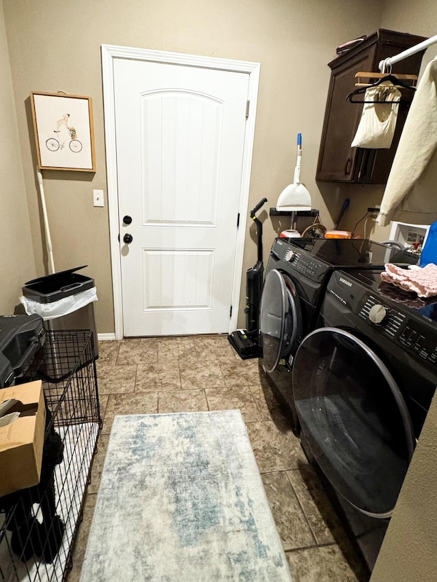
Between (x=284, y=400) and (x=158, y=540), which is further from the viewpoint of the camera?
(x=284, y=400)

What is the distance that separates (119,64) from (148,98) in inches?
10.0

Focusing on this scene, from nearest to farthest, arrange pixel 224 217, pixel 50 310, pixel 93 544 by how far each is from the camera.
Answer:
pixel 93 544
pixel 50 310
pixel 224 217

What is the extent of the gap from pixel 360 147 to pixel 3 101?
2.13 m

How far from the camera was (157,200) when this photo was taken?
7.71 ft

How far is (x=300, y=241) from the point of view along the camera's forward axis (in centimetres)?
184

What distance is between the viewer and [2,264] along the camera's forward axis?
72.9 inches

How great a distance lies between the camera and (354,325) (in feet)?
3.60

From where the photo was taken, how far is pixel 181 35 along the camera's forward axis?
2033 mm

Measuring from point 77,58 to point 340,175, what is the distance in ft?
6.17

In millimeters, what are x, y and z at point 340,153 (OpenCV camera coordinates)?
(841, -947, 2125)

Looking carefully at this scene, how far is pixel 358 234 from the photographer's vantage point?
7.87 ft

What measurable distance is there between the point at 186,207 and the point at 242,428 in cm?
162

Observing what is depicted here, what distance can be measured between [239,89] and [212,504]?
2526 millimetres

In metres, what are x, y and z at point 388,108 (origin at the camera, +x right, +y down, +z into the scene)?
(0.87, -0.93, 1.57)

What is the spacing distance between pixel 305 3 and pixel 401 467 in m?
2.74

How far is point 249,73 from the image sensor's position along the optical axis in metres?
2.17

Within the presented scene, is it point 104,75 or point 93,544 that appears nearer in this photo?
point 93,544

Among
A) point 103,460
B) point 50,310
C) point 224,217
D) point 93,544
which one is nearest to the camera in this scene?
point 93,544

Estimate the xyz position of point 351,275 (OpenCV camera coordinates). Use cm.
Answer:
(53, -6, 122)

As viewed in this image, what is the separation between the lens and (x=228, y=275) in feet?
8.68

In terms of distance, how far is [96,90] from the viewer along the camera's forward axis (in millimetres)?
2039

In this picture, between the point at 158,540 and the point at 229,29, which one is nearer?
the point at 158,540
